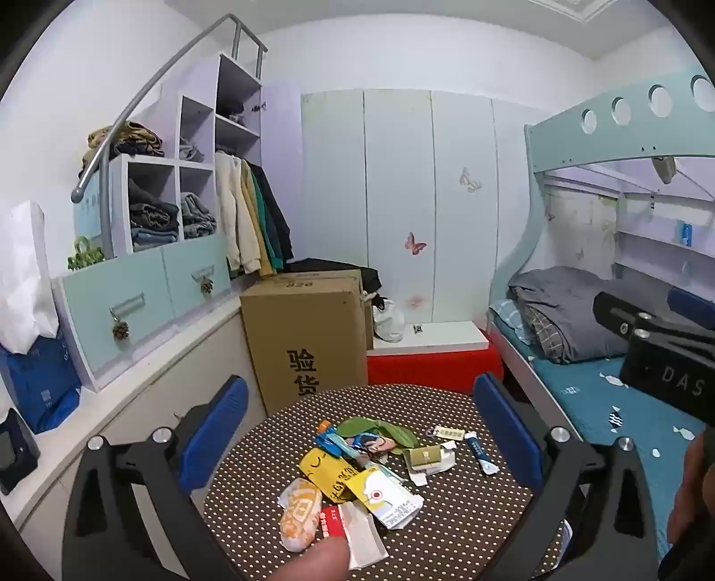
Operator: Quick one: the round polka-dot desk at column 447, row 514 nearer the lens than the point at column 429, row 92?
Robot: yep
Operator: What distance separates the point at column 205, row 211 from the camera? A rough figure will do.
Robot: 0.9 m
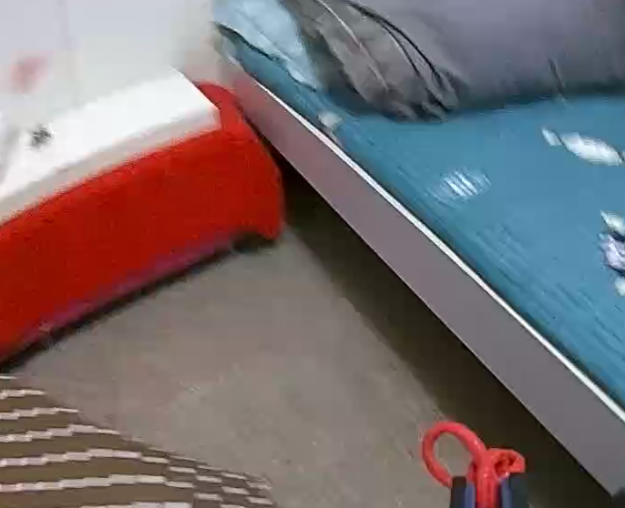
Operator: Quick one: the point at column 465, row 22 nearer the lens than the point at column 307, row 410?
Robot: yep
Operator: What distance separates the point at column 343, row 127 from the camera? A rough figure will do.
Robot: 1.0 m
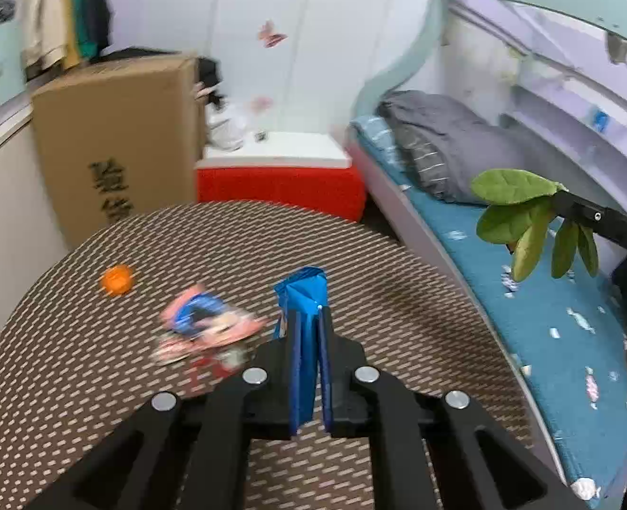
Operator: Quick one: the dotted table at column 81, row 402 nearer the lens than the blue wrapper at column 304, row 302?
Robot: nope
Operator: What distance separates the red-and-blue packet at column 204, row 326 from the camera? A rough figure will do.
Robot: 0.2 m
